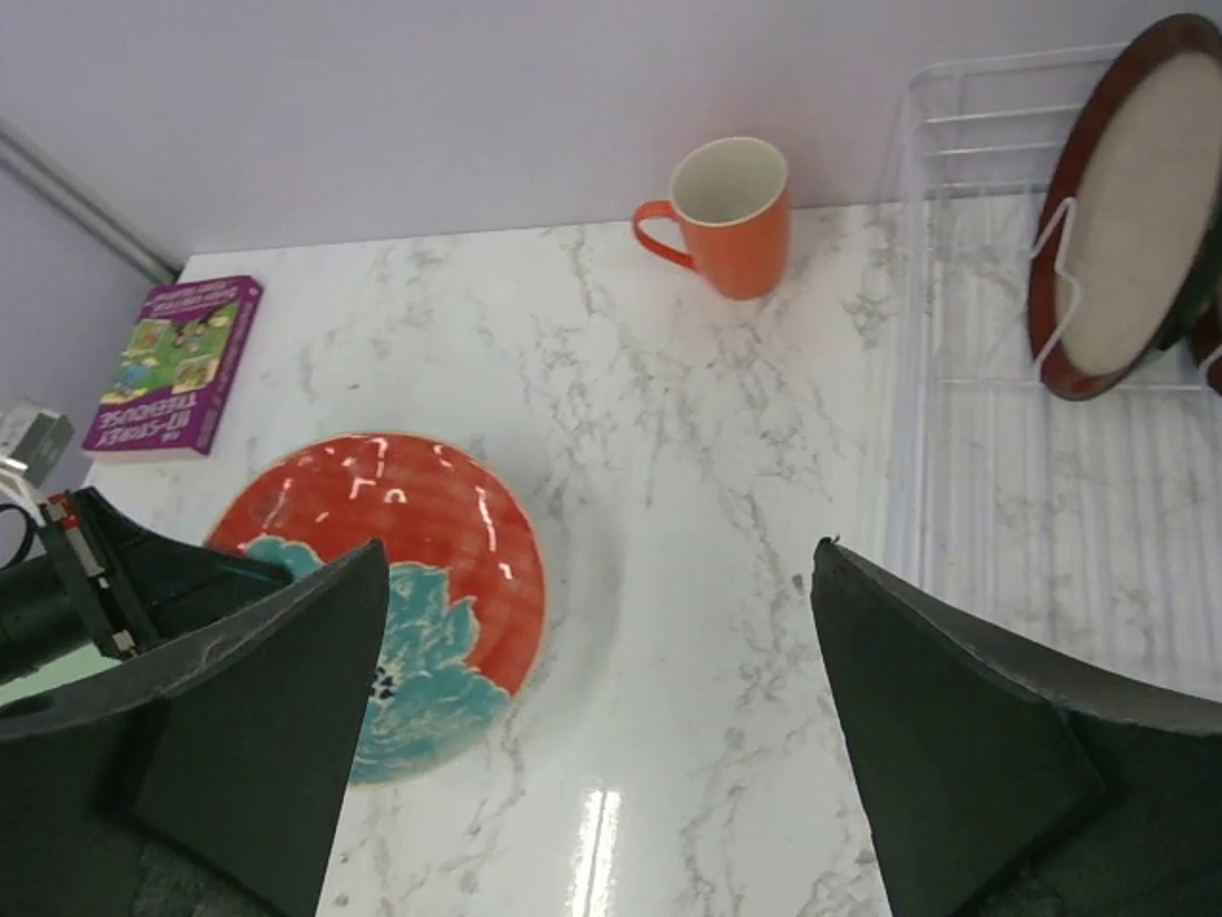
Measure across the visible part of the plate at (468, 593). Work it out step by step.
True size ≈ 21.2 cm
Edges: (315, 443), (486, 728)
Apparent size = √((486 - 315)² + (728 - 443)²) = 332 px
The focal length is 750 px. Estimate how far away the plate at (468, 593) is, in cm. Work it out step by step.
Distance = focal length · true size / apparent size = 750 · 21.2 / 332 = 47.9 cm
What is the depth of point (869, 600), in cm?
11.8
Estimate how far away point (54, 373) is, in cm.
75.7
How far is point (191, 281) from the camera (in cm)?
82.1
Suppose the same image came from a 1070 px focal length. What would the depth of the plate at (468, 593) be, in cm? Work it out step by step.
Distance = focal length · true size / apparent size = 1070 · 21.2 / 332 = 68.3 cm
